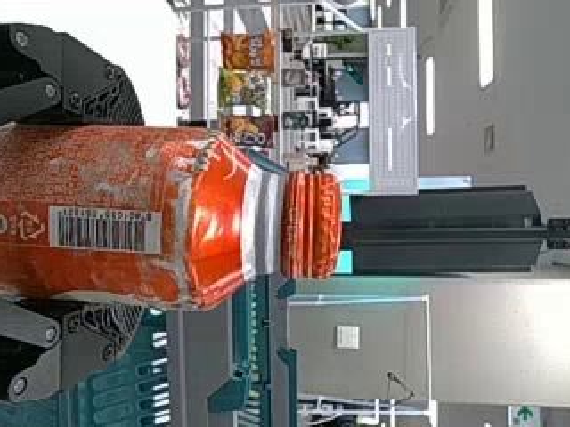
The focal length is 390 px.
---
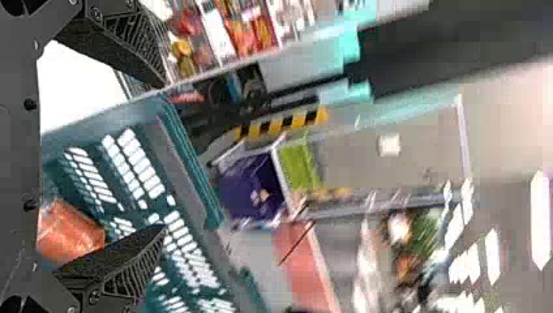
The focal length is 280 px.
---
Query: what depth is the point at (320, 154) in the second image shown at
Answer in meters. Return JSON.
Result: {"result_m": 2.16}
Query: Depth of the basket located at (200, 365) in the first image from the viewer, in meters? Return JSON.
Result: {"result_m": 0.27}
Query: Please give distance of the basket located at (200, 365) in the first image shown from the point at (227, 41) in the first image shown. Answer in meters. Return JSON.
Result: {"result_m": 1.60}
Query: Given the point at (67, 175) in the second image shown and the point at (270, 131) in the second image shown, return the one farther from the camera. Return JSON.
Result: {"result": "point at (270, 131) in the second image shown"}
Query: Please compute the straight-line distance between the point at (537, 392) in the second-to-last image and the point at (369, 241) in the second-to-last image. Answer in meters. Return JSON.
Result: {"result_m": 1.52}
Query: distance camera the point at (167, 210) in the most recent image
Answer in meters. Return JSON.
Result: {"result_m": 0.38}
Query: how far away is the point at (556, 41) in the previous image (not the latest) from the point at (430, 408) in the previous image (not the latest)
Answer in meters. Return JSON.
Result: {"result_m": 2.92}
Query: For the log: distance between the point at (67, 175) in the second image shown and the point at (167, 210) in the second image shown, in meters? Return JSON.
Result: {"result_m": 0.17}
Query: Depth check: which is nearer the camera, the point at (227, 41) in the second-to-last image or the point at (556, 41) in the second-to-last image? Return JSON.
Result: {"result": "point at (227, 41) in the second-to-last image"}
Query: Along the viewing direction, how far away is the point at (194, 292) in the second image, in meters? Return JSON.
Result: {"result_m": 0.46}
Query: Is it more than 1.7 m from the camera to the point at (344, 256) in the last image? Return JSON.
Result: {"result": true}
